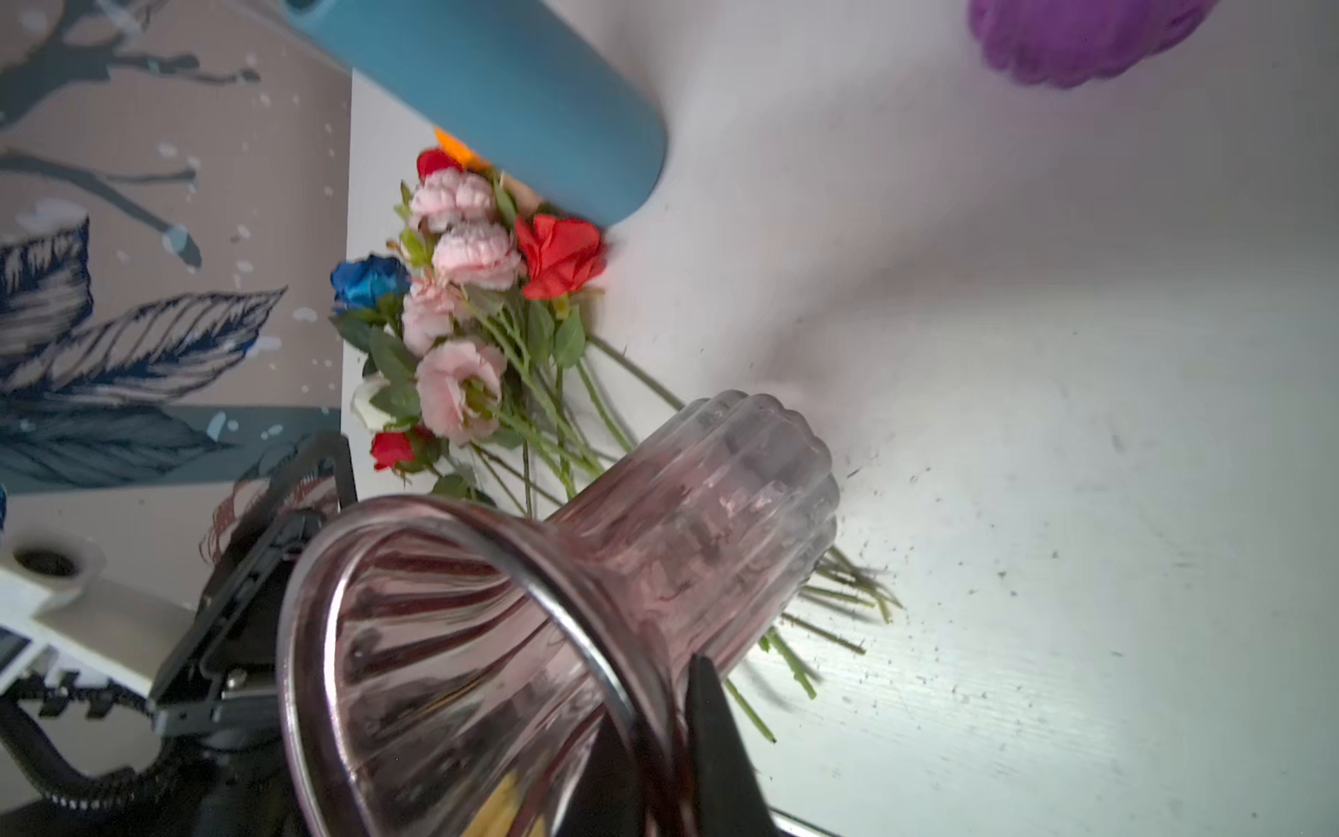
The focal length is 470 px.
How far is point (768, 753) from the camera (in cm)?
30.7
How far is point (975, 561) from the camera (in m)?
0.254
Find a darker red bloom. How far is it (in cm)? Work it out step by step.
Location: (565, 248)
Edges: (525, 258), (603, 249)
Size in pixels = √((603 - 525)² + (258 - 249)²) = 79 px
Actual size ≈ 6.0 cm
Distance = focal length · actual size / size in pixels = 470 · 6.0 / 79 = 35.7 cm
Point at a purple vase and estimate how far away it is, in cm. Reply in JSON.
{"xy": [1062, 56], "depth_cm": 23.3}
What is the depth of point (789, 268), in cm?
30.9
